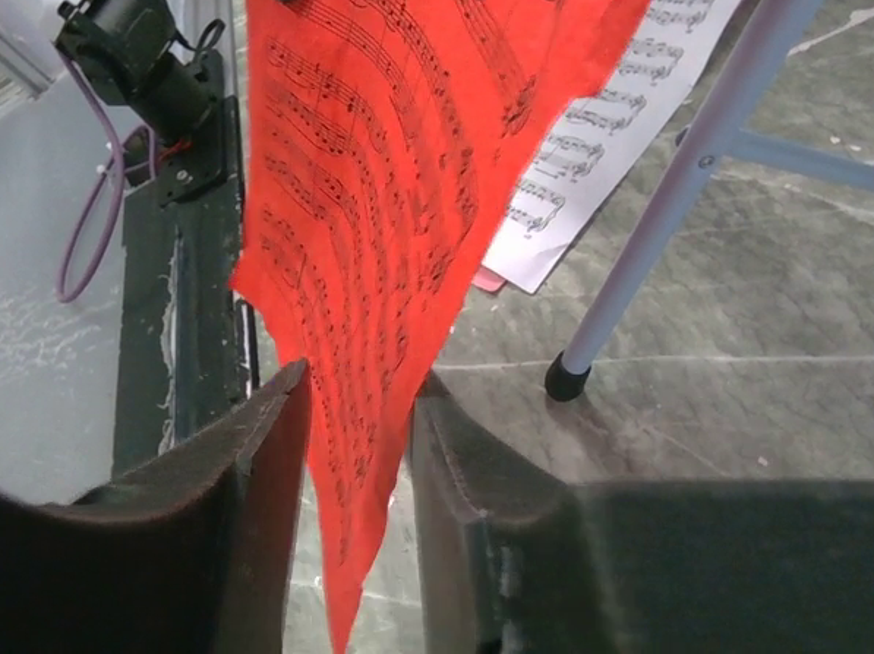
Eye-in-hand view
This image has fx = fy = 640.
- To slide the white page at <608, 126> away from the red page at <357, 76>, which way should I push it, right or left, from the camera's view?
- right
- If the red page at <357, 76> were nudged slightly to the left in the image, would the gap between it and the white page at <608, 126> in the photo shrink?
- no
